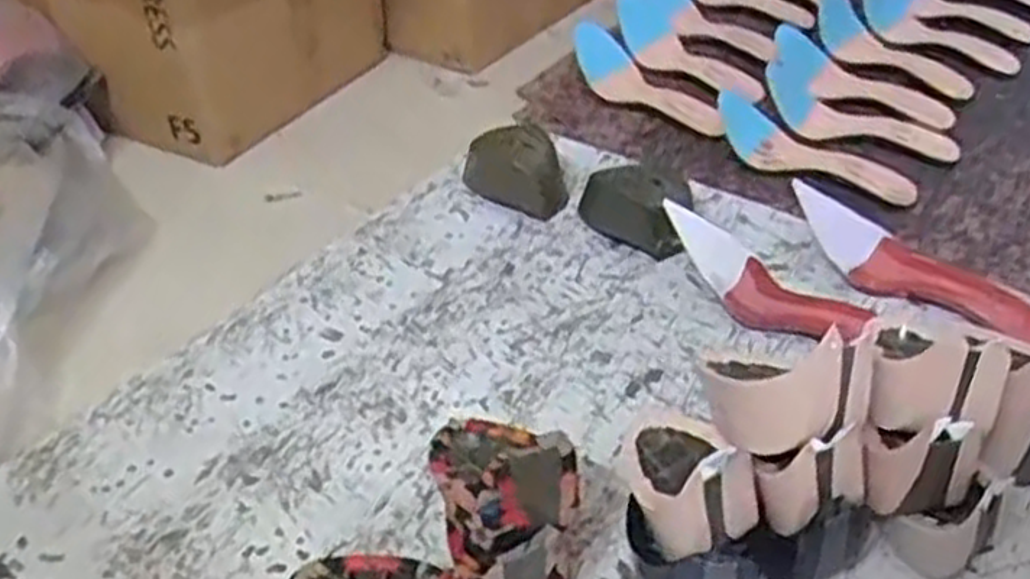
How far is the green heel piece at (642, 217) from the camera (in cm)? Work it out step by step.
Edges: (578, 207), (693, 207)
True size ≈ 10.6 cm
Size in the image = 693 - 578 = 115 px
Focal length ≈ 1050 px
Distance from the camera = focal length × true size / size in the image = 1050 × 10.6 / 115 = 96.8 cm
